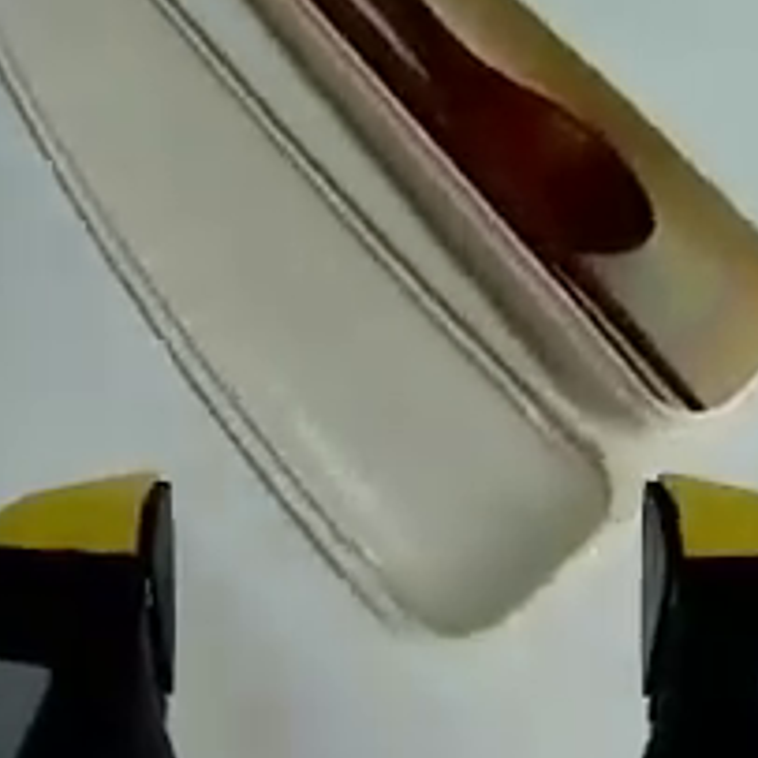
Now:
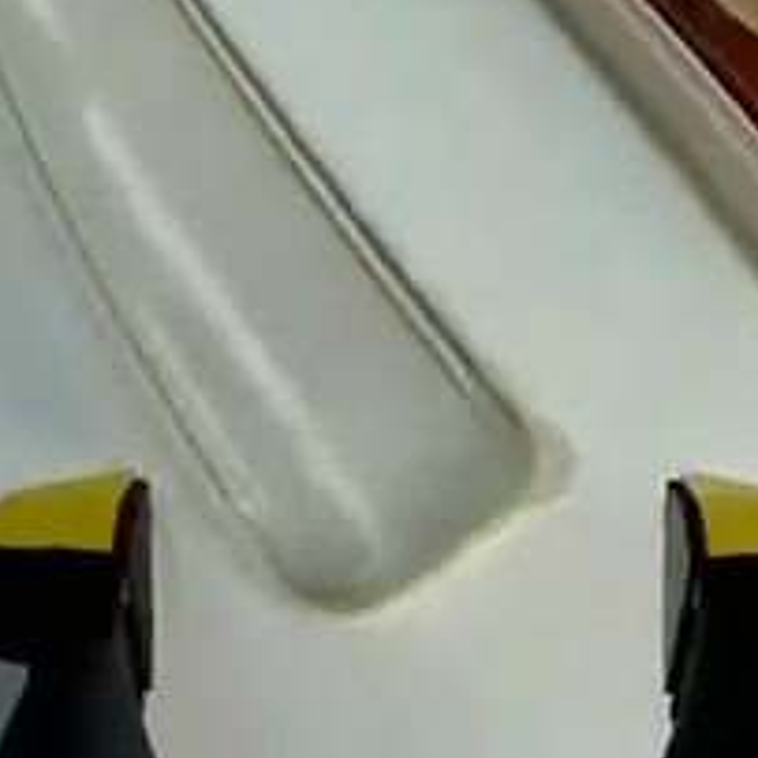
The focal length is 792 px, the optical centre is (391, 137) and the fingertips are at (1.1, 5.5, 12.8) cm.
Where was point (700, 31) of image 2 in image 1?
[446, 95]
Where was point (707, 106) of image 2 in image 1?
[435, 172]
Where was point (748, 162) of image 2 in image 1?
[475, 223]
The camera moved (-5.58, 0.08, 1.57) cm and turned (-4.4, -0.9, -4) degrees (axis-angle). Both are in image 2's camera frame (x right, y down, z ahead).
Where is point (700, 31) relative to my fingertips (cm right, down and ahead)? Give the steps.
Match in image 1: (446, 95)
Lens distortion: too large to triangulate
Depth ≈ 18.4 cm
Right of the camera ≈ 7.6 cm
Down from the camera ≈ -2.6 cm
From the fingertips = (right, down, depth) - fingertips = (7.6, -2.6, 18.4) - (1.1, 5.5, 12.8) = (6.5, -8.1, 5.6) cm
Between the fingers? no
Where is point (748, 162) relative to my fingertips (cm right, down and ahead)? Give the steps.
Match in image 1: (475, 223)
Lens distortion: too large to triangulate
Depth ≈ 15.8 cm
Right of the camera ≈ 7.7 cm
Down from the camera ≈ 0.5 cm
From the fingertips = (right, down, depth) - fingertips = (7.7, 0.5, 15.8) - (1.1, 5.5, 12.8) = (6.6, -5.0, 3.0) cm
Between the fingers? no
